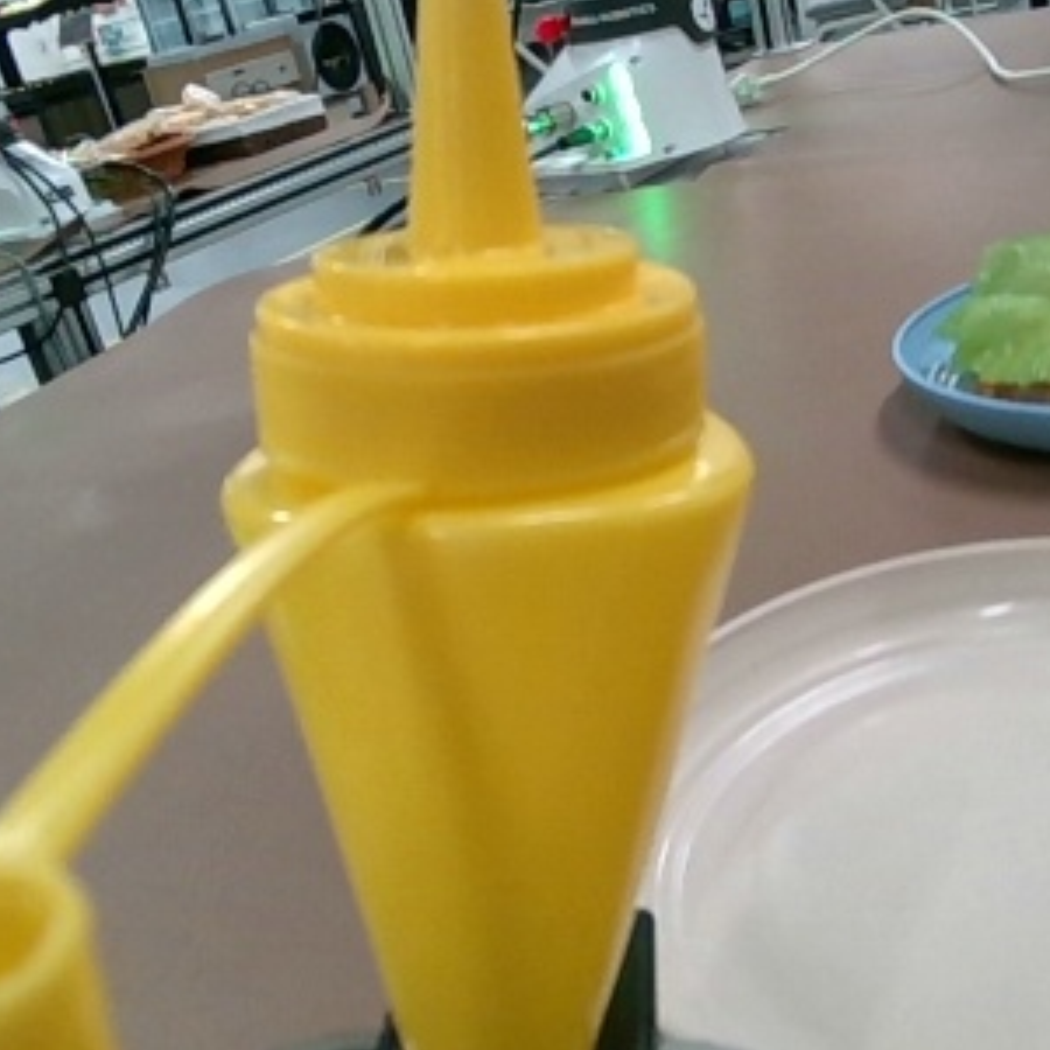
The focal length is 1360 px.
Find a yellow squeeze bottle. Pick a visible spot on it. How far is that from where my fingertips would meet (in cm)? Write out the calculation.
Where the fingertips would meet: pixel (546, 992), depth ≈ 16.4 cm
Yellow squeeze bottle: pixel (491, 649), depth ≈ 9.8 cm
Forward = object depth − fingertip depth = 9.8 − 16.4 = -6.6 cm
Right of the fingertips ≈ 0.0 cm
Down from the fingertips ≈ -4.9 cm
Total distance = √(forward² + right² + down²) = √((-6.6)² + 0.0² + (-4.9)²) = 8.2 cm
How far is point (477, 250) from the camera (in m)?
0.101
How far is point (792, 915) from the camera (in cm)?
28.8
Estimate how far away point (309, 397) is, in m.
0.097
